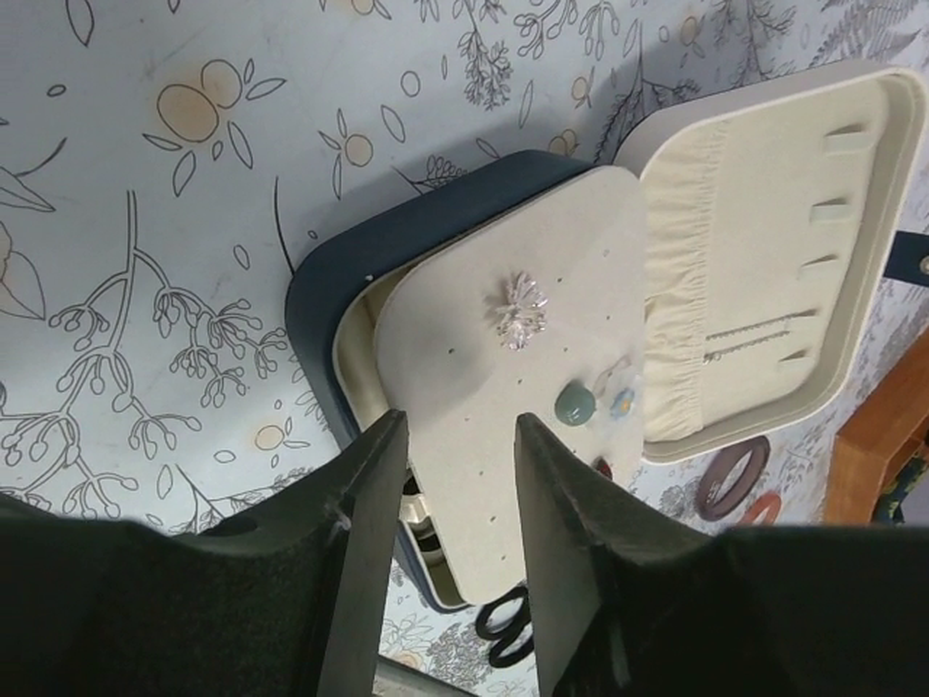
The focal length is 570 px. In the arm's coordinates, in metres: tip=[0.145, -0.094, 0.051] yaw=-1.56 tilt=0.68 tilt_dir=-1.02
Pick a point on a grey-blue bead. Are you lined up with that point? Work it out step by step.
Grey-blue bead: pixel (575, 405)
Going straight down, the gripper lands at: (433, 407)
Gap right in the picture ≈ 0.055 m
Gap up in the picture ≈ -0.021 m
Picture right, in the arm's axes = (cos(yaw), sin(yaw)) = (cos(-1.56), sin(-1.56)) = (0.011, -1.000)
Picture up, in the arm's axes = (-sin(yaw), cos(yaw)) = (1.000, 0.011)
Move = gap right × picture right + gap up × picture up = 0.055 × (0.011, -1.000) + (-0.021) × (1.000, 0.011) = (-0.020, -0.055) m
Target = tip + move = (0.145, -0.094) + (-0.020, -0.055) = (0.125, -0.149) m
Distance to move = √((-0.020)² + (-0.055)²) = 0.059 m
Lined up (within 0.02 m)? 0.059 ≥ 0.02, so no
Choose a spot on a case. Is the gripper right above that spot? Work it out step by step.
Case: pixel (749, 228)
Going straight down, the gripper lands at: (433, 407)
Gap right in the picture ≈ 0.139 m
Gap up in the picture ≈ 0.025 m
Picture right, in the arm's axes = (cos(yaw), sin(yaw)) = (cos(-1.56), sin(-1.56)) = (0.011, -1.000)
Picture up, in the arm's axes = (-sin(yaw), cos(yaw)) = (1.000, 0.011)
Move = gap right × picture right + gap up × picture up = 0.139 × (0.011, -1.000) + 0.025 × (1.000, 0.011) = (0.027, -0.139) m
Target = tip + move = (0.145, -0.094) + (0.027, -0.139) = (0.172, -0.233) m
Distance to move = √(0.027² + (-0.139)²) = 0.142 m
Lined up (within 0.02 m)? 0.142 ≥ 0.02, so no
